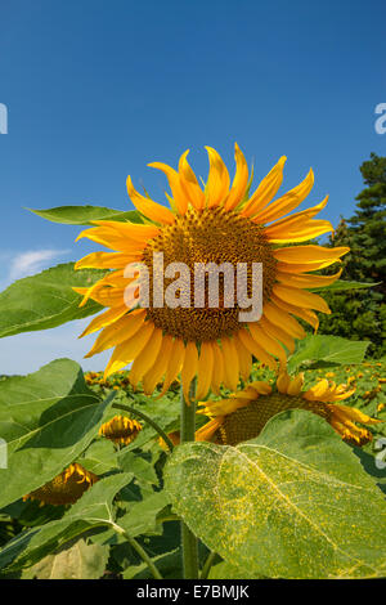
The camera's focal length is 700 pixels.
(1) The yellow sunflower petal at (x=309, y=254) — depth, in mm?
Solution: 779 mm.
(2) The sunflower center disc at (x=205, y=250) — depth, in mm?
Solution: 748 mm.
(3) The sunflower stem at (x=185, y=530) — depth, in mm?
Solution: 711 mm.
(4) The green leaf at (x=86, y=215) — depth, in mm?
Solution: 728 mm.
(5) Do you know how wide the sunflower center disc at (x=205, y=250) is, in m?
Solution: 0.140 m.
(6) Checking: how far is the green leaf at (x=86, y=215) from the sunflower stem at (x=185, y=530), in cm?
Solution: 33.7 cm.
